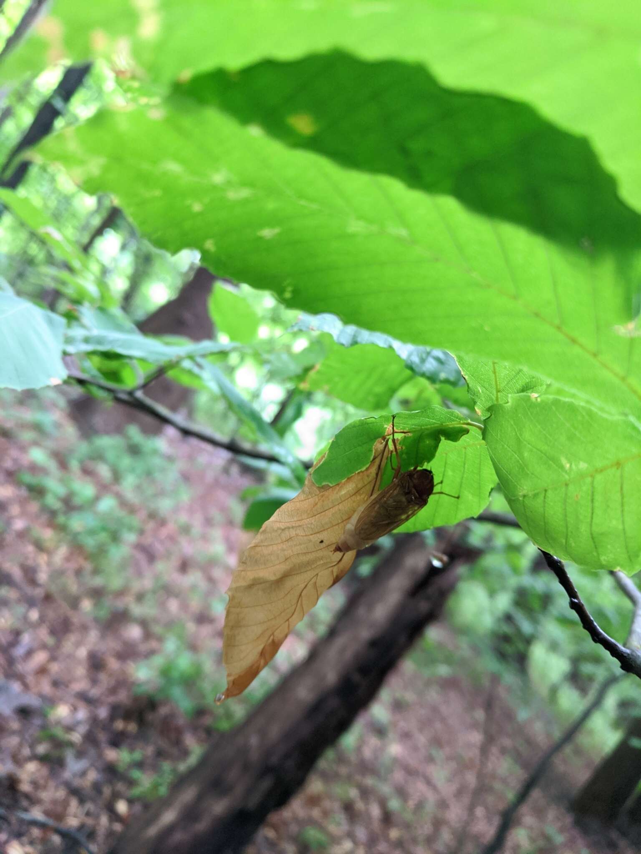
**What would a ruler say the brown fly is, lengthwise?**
Looks like 29 mm.

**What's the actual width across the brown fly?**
Around 9 mm, I'd say.

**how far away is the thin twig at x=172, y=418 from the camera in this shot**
About 301 mm.

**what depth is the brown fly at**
151 mm, roughly.

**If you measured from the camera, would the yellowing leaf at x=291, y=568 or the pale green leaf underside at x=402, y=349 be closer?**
I'd say the yellowing leaf.

